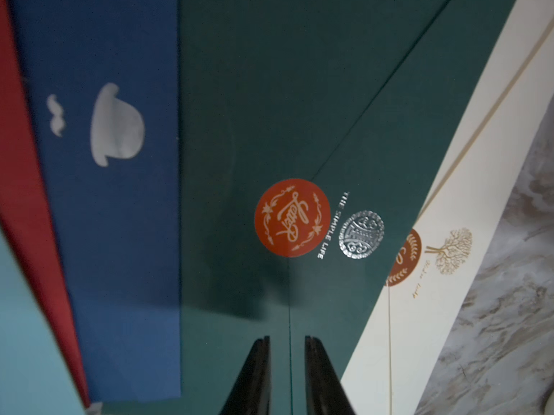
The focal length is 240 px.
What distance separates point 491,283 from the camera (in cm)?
14.3

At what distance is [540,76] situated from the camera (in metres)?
0.110

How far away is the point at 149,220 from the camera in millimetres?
91

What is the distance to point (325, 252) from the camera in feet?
0.354

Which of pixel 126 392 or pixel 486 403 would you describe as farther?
pixel 486 403

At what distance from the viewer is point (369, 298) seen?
0.394 ft

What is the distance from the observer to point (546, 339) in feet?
0.573

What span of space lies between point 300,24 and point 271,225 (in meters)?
0.067

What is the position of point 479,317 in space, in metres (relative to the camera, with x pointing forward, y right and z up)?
(0.150, 0.133, -0.067)

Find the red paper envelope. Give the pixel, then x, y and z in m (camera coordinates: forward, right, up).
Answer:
(4, 176), at (0.077, -0.081, 0.009)

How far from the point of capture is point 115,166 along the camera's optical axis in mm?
84

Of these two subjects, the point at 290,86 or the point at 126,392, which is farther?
the point at 126,392

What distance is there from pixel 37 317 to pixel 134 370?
4.2cm

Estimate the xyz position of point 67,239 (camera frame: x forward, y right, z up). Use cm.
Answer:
(8.7, -7.2, -1.1)

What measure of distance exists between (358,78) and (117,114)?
8.3 centimetres

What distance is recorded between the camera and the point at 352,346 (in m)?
0.128

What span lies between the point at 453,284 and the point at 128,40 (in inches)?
7.31

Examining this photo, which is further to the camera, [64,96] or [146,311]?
[146,311]
